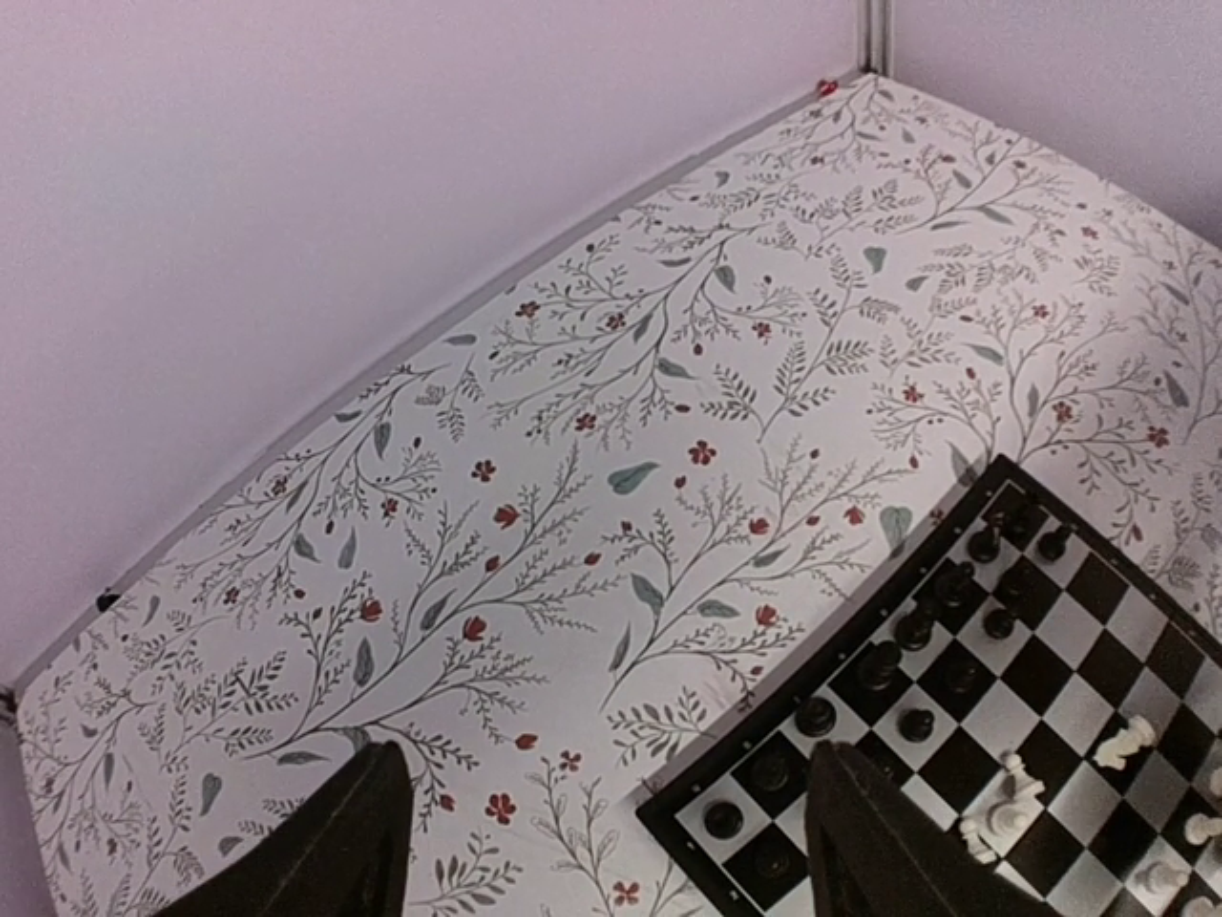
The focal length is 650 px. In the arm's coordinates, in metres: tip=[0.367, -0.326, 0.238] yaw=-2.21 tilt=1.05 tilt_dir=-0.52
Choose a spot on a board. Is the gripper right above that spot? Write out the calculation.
Board: pixel (1100, 650)
Spot straight below the gripper: (698, 818)
Offset right in the picture ≈ 0.215 m
Offset up in the picture ≈ 0.050 m
Picture right, in the arm's axes = (cos(yaw), sin(yaw)) = (cos(-2.21), sin(-2.21)) = (-0.597, -0.803)
Picture up, in the arm's axes = (-sin(yaw), cos(yaw)) = (0.803, -0.597)
Move = offset right * picture right + offset up * picture up = 0.215 * (-0.597, -0.803) + 0.050 * (0.803, -0.597) = (-0.088, -0.202) m
Goal = tip + move = (0.367, -0.326) + (-0.088, -0.202) = (0.279, -0.528) m
Length of the move = sqrt((-0.088)^2 + (-0.202)^2) = 0.220 m
Lined up (within 0.02 m)? 0.220 >= 0.02, so no
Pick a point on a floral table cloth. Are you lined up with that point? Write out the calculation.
Floral table cloth: pixel (558, 539)
Spot straight below the gripper: (698, 818)
Offset right in the picture ≈ -0.076 m
Offset up in the picture ≈ 0.162 m
Picture right, in the arm's axes = (cos(yaw), sin(yaw)) = (cos(-2.21), sin(-2.21)) = (-0.597, -0.803)
Picture up, in the arm's axes = (-sin(yaw), cos(yaw)) = (0.803, -0.597)
Move = offset right * picture right + offset up * picture up = -0.076 * (-0.597, -0.803) + 0.162 * (0.803, -0.597) = (0.175, -0.036) m
Goal = tip + move = (0.367, -0.326) + (0.175, -0.036) = (0.542, -0.362) m
Length of the move = sqrt(0.175^2 + (-0.036)^2) = 0.179 m
Lined up (within 0.02 m)? 0.179 >= 0.02, so no
